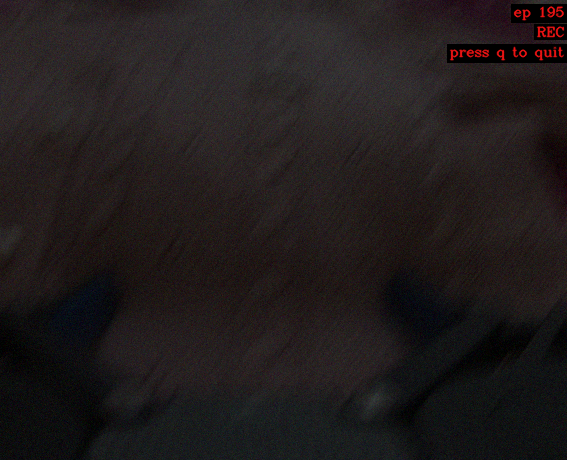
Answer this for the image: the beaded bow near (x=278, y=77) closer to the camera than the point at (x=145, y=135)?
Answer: no
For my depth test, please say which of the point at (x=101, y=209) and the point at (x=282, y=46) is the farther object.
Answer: point at (x=282, y=46)
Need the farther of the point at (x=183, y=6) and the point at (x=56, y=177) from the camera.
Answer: point at (x=183, y=6)
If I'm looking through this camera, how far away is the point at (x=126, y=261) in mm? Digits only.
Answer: 140
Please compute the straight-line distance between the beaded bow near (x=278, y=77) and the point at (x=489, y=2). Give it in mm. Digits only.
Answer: 312
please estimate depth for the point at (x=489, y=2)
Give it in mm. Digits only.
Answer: 365
